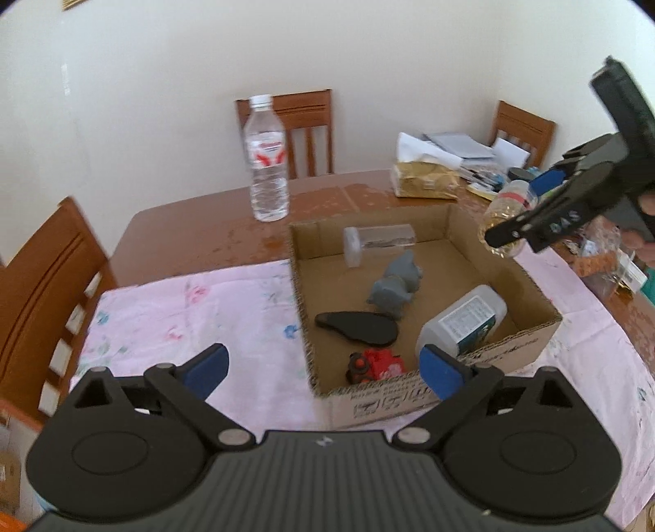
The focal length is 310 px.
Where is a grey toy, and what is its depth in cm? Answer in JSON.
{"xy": [392, 290], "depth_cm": 30.4}
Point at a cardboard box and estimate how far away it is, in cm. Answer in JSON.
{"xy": [449, 252], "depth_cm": 42.4}
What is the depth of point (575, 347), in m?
0.285
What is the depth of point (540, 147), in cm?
101.0
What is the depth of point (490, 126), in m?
1.352
